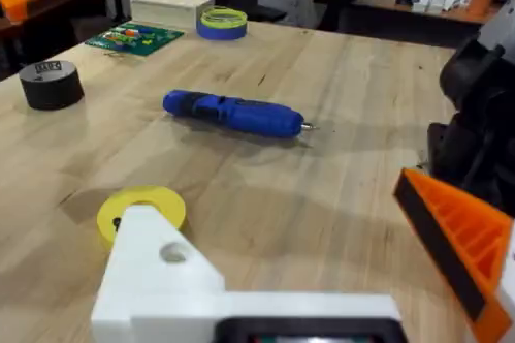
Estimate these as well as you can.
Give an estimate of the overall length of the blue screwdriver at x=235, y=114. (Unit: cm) It measures roughly 22.5 centimeters.
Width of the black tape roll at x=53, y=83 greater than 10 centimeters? no
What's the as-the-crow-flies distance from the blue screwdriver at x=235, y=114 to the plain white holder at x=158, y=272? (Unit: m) Straight line: 0.414 meters.
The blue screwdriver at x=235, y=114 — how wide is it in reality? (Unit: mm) Probably around 45 millimeters.
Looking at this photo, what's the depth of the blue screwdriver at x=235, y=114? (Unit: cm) That's 52.2 centimeters.
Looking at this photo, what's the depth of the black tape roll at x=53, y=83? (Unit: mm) I'd say 572 millimeters.
